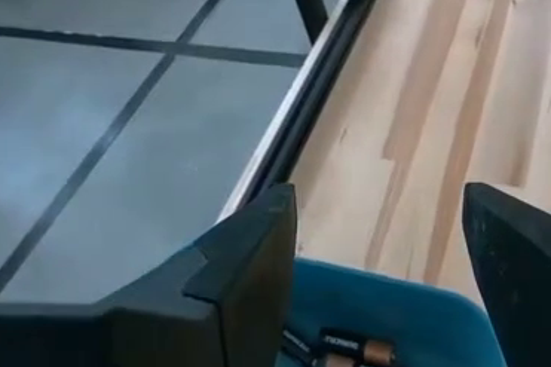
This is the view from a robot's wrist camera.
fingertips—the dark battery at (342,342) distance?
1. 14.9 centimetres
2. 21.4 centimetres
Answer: 2. 21.4 centimetres
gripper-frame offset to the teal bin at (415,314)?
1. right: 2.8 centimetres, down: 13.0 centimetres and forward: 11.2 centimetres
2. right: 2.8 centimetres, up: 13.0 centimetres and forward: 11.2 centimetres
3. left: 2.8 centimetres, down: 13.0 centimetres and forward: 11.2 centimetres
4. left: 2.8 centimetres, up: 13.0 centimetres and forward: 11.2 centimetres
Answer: 1. right: 2.8 centimetres, down: 13.0 centimetres and forward: 11.2 centimetres
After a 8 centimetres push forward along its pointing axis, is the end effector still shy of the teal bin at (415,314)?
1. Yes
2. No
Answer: 1. Yes
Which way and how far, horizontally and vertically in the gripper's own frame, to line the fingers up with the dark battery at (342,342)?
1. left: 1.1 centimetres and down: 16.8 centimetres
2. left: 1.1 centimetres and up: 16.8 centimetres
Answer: 1. left: 1.1 centimetres and down: 16.8 centimetres
